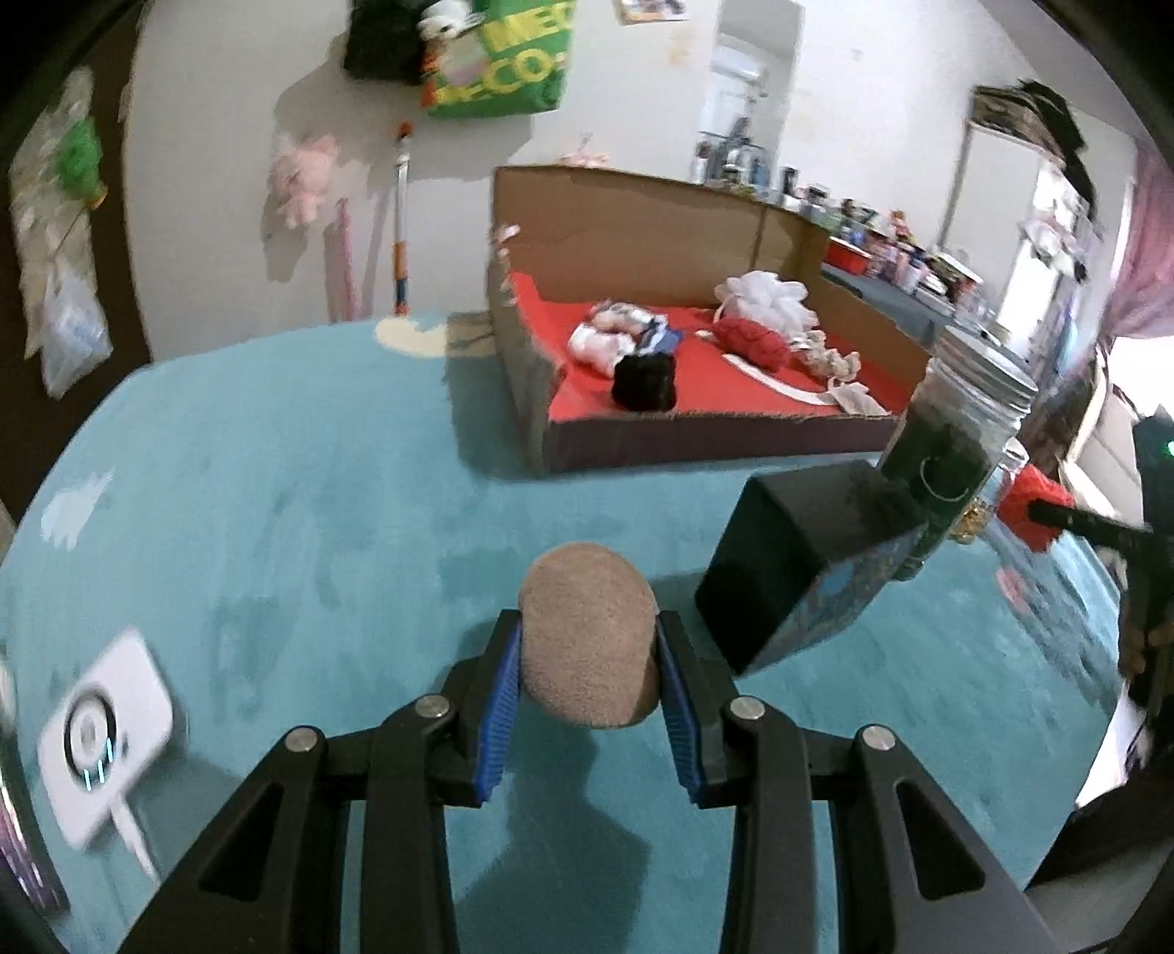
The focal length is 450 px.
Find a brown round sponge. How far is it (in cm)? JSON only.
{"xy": [588, 637], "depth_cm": 10.7}
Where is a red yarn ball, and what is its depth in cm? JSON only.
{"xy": [753, 342], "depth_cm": 34.9}
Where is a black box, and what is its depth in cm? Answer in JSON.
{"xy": [800, 566], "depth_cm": 11.9}
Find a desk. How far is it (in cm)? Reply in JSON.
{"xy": [279, 514], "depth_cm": 18.1}
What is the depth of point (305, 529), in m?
0.178
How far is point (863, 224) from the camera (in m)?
1.076
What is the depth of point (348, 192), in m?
0.844
